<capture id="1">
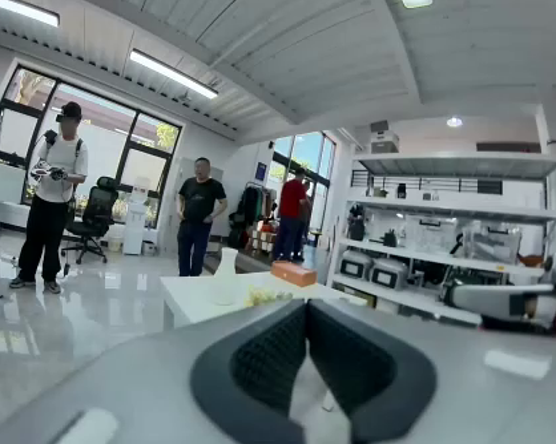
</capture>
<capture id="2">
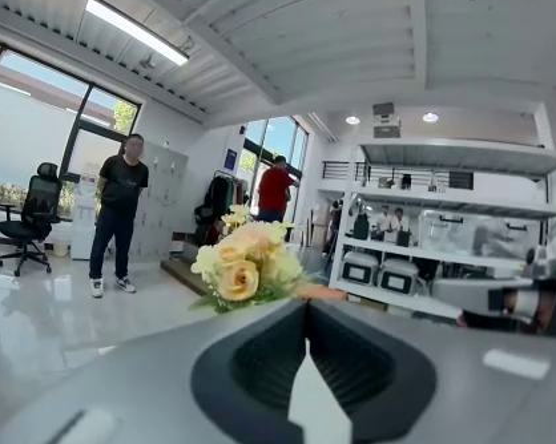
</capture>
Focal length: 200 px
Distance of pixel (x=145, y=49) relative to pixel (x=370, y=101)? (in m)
approx. 2.98 m

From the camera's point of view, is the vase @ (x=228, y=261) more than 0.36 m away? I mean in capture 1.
yes

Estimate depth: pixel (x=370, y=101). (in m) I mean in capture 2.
approx. 1.96 m

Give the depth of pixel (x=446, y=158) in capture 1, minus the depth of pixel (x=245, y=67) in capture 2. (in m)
-0.69 m

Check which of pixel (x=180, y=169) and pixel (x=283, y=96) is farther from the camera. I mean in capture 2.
pixel (x=180, y=169)

